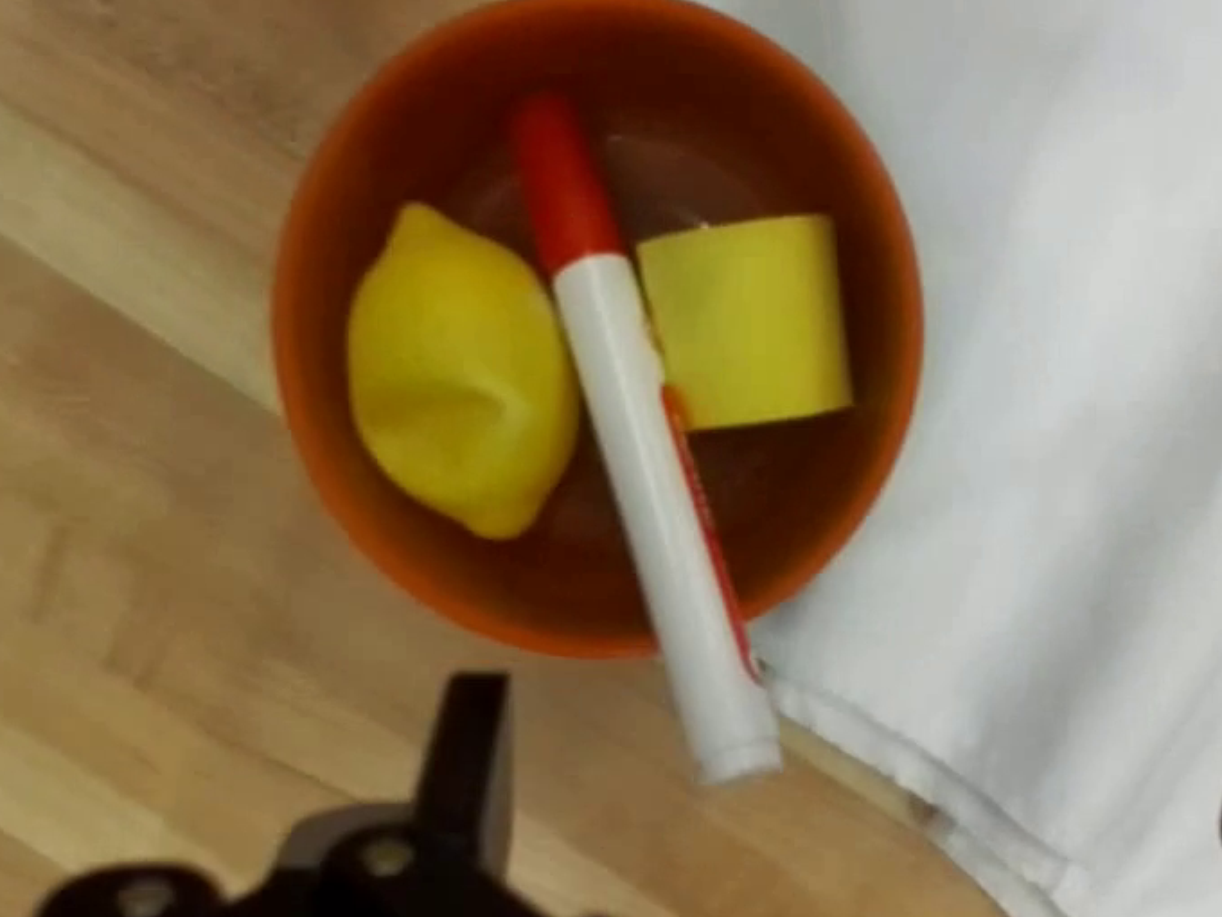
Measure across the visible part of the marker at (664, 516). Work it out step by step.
Real size ~ 13.7 cm
Edges: (534, 97), (745, 775)
Size in the image = sqrt((745 - 534)**2 + (775 - 97)**2) = 710 px
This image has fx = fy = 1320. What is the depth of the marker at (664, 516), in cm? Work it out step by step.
Distance = focal length * real size / size in the image = 1320 * 13.7 / 710 = 25.5 cm
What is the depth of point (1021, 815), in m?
0.306
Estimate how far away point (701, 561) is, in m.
0.243
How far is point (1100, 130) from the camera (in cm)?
28.5
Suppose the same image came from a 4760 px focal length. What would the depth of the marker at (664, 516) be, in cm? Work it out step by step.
Distance = focal length * real size / size in the image = 4760 * 13.7 / 710 = 91.8 cm
